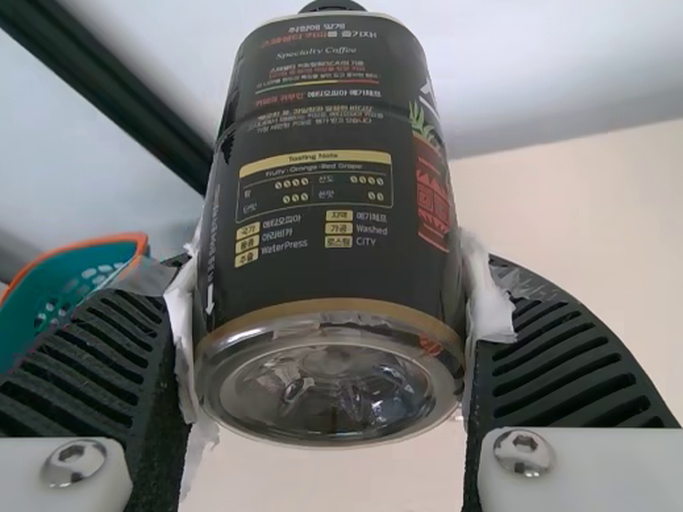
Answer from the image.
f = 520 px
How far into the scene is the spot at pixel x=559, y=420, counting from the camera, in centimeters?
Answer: 7.3
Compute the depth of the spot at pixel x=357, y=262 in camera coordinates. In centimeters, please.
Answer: 9.4
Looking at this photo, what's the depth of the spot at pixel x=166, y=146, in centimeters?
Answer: 62.0
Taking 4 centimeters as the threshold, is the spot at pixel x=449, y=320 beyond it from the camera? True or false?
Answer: true
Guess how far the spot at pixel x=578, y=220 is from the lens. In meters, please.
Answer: 0.394
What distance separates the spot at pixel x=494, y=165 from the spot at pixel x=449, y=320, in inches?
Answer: 15.8
